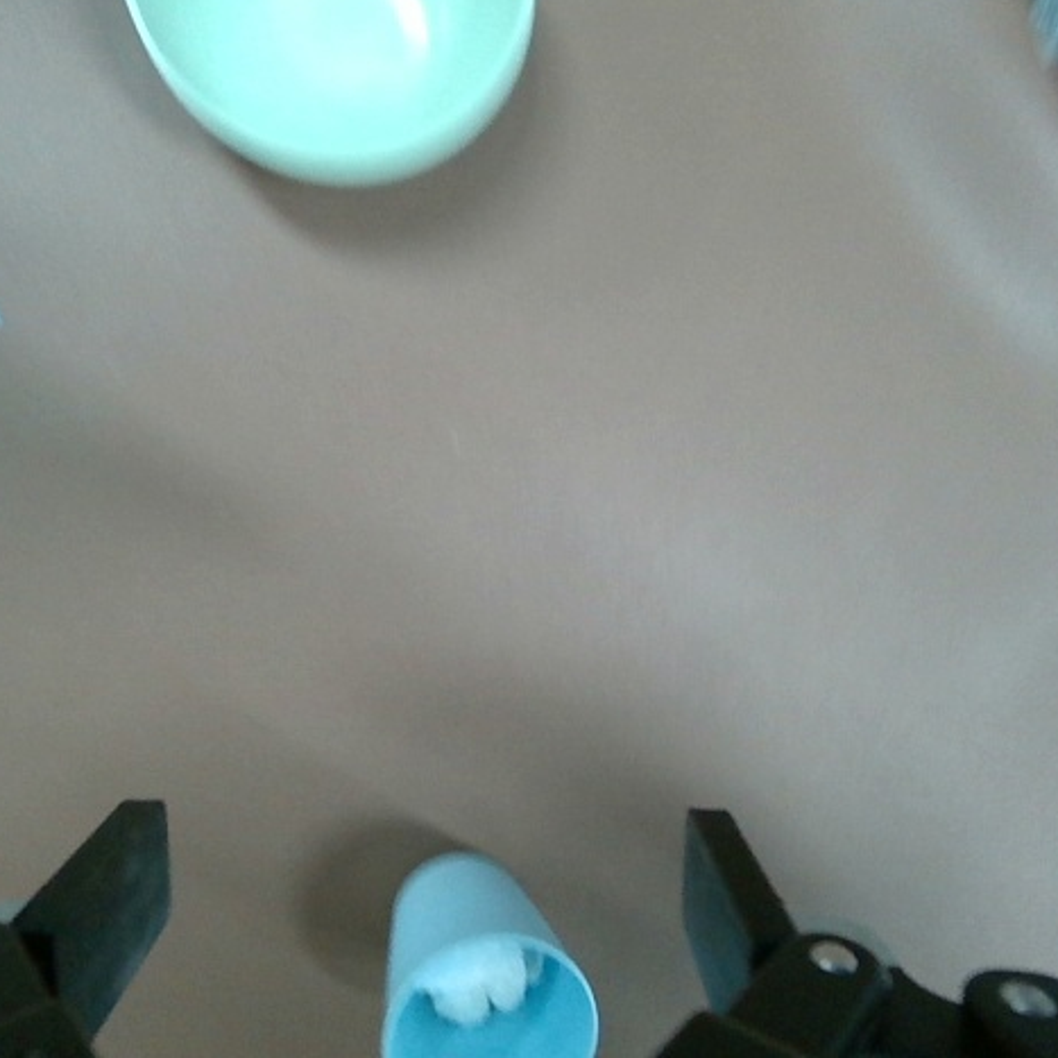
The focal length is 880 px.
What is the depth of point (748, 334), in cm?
37.4
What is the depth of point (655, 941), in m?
0.398
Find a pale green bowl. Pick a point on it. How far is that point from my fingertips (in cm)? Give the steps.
Where the fingertips would meet: at (427, 856), depth ≈ 16.4 cm
Pale green bowl: at (343, 78), depth ≈ 32.3 cm
Forward = object depth − fingertip depth = 32.3 − 16.4 = 15.9 cm
Right of the fingertips ≈ -4.1 cm
Down from the fingertips ≈ -22.7 cm
Straight-line distance = √(forward² + right² + down²) = √(15.9² + (-4.1)² + (-22.7)²) = 28.0 cm
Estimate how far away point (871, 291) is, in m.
0.381
